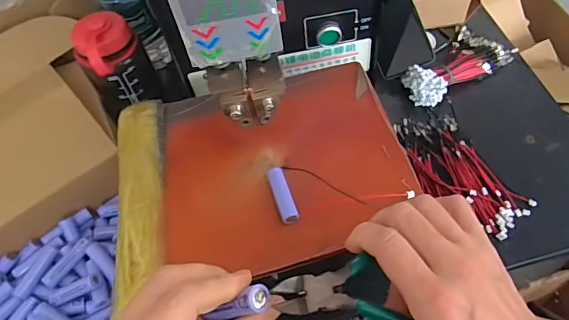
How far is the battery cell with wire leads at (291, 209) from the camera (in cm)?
38.6
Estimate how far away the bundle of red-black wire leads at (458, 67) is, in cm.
62.0
